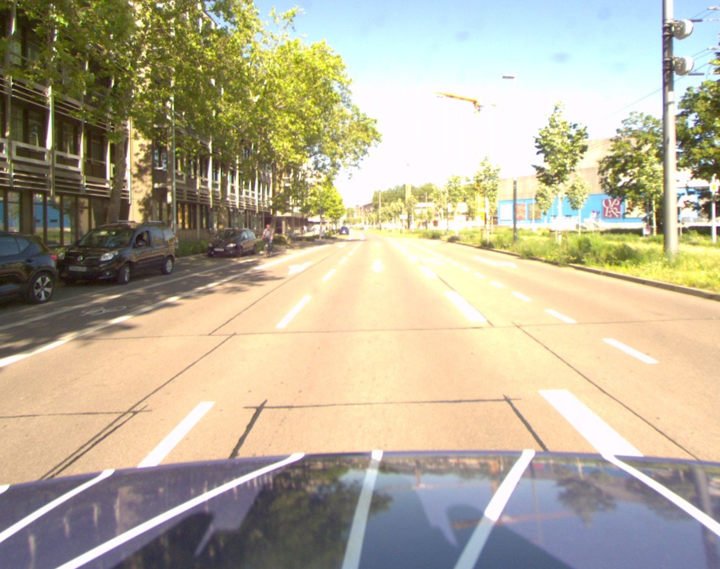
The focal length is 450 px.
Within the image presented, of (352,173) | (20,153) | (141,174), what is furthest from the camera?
(352,173)

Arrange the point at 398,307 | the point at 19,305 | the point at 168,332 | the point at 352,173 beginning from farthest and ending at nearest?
the point at 352,173, the point at 19,305, the point at 398,307, the point at 168,332

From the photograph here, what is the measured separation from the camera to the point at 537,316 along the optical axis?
782cm

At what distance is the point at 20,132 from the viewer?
2201 centimetres

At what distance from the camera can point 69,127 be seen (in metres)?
25.3

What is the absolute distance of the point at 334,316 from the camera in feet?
27.8

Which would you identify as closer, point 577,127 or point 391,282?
point 391,282

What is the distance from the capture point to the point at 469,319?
7864 millimetres

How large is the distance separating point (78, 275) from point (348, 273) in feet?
25.5

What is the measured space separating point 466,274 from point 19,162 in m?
20.4

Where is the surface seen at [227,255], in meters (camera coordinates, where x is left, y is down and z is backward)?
(7.56, -1.73, -26.12)

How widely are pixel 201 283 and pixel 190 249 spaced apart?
10320mm

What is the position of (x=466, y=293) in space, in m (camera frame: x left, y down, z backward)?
(-2.54, 0.19, -10.51)

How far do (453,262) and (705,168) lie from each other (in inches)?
1535

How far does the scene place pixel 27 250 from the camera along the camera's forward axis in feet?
32.9

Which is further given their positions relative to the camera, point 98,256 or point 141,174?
point 141,174

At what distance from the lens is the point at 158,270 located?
15.2 m

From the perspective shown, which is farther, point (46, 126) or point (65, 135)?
point (65, 135)

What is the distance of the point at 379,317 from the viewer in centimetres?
831

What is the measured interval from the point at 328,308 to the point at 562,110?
1401 cm

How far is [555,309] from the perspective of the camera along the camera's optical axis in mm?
8355

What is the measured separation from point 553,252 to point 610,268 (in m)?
4.94

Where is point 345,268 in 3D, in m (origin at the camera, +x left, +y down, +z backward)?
(0.52, -0.66, -17.34)
